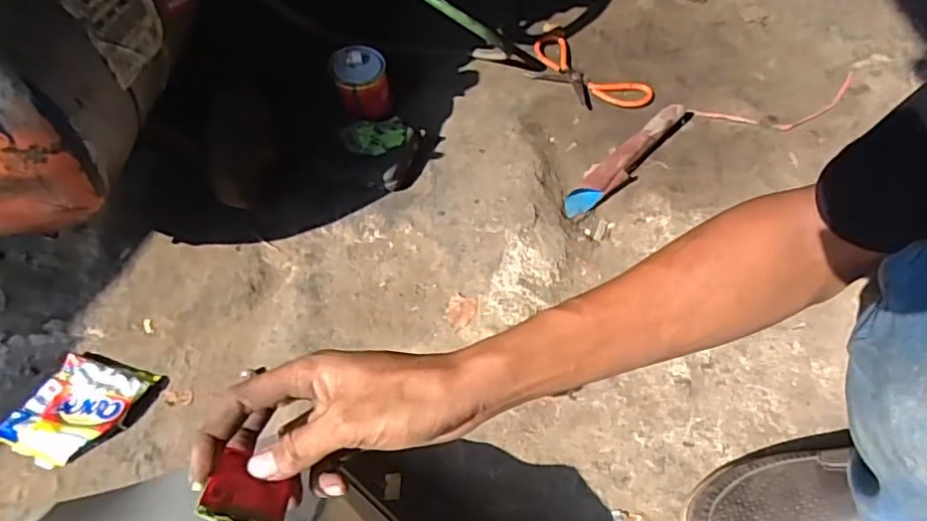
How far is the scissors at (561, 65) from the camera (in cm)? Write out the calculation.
Edge pixels: (534, 41), (646, 107)
Real size across the view ≈ 19.9 cm
Size in pixels = √((646 − 534)² + (107 − 41)²) = 130 px
Focal length ≈ 590 px
Depth = focal length × real size / size in pixels = 590 × 19.9 / 130 = 90.3 cm
